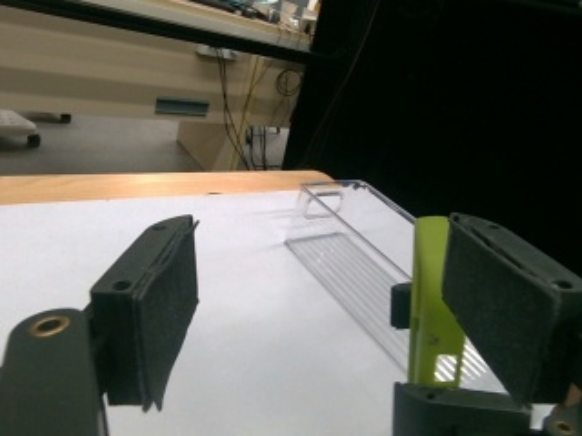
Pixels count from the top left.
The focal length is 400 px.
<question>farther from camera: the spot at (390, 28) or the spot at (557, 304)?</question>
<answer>the spot at (390, 28)</answer>
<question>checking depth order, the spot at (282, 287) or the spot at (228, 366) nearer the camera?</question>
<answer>the spot at (228, 366)</answer>
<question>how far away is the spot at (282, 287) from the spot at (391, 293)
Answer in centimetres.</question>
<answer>17.3 centimetres</answer>
